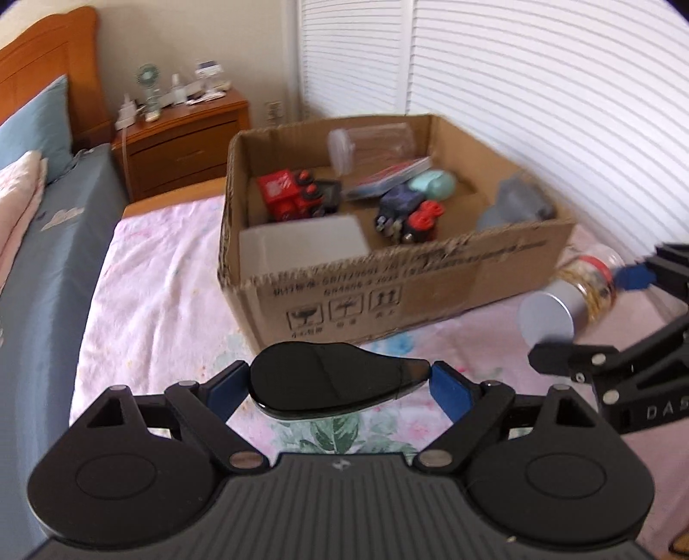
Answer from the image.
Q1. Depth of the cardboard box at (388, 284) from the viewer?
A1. ~17.8 centimeters.

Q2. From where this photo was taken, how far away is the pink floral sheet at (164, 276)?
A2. ~26.4 centimeters.

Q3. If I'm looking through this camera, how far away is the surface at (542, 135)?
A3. ~42.1 centimeters.

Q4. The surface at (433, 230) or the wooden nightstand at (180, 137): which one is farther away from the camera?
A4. The wooden nightstand at (180, 137).

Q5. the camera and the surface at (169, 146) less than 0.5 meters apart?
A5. No.

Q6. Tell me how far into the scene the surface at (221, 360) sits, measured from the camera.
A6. ~21.0 centimeters.

